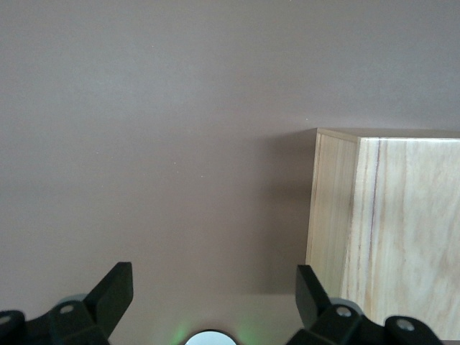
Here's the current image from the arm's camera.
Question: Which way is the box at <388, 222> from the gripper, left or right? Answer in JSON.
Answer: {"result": "right"}

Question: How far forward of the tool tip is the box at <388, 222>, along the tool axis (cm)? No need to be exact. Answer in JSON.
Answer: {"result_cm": 26}

